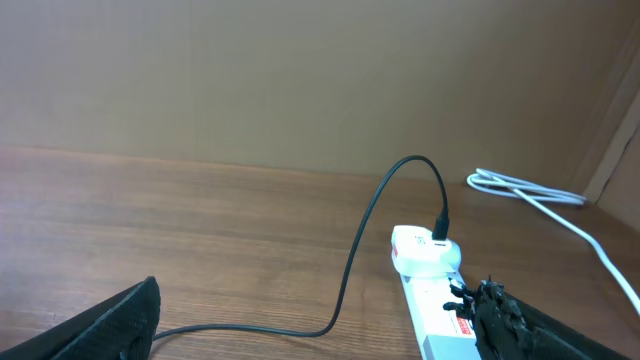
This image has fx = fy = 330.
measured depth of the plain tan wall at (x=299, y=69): 561 mm.
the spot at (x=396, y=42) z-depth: 540 mm.
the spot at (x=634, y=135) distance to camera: 577 mm.
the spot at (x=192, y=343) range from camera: 280 mm.
